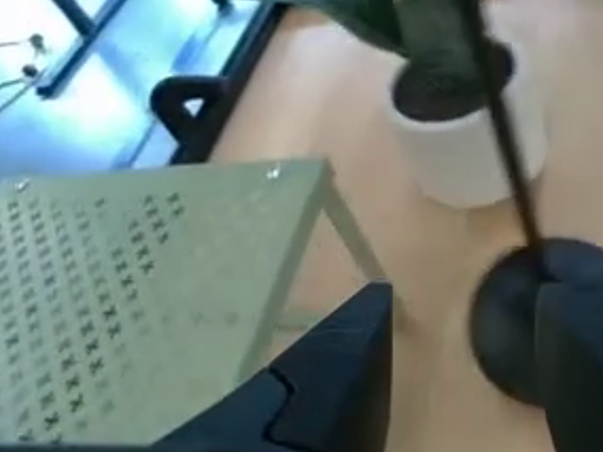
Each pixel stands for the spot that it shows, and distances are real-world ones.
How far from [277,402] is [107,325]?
0.817 feet

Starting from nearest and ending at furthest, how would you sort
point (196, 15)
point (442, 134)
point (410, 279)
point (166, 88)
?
point (442, 134)
point (410, 279)
point (166, 88)
point (196, 15)

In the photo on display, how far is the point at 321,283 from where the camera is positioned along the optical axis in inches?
18.02

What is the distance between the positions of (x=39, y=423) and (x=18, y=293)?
3.23 inches

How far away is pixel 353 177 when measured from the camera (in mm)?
510

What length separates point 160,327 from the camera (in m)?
0.290

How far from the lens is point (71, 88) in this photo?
287.0 centimetres

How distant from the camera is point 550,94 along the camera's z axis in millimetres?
476

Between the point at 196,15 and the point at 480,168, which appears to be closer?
the point at 480,168

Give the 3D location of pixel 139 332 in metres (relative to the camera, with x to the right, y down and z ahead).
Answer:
(-0.064, 0.043, 0.293)

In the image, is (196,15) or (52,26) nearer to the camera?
(196,15)

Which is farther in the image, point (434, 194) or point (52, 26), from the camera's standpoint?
point (52, 26)

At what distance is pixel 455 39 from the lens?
1.149ft

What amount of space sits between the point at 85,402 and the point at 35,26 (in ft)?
11.514

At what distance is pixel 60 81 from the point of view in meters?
2.943

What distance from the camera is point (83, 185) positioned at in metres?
0.385

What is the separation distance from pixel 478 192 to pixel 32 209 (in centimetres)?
25.7

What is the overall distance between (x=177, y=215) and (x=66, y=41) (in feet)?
10.173

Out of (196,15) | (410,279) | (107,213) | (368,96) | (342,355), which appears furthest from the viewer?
(196,15)

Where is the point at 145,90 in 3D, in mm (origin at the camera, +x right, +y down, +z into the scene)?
(-562, -504, 2612)

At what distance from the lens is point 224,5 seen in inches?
110.59

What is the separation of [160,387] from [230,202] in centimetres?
9.3

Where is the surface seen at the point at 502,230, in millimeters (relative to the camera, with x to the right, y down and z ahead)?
(127, 3, 421)
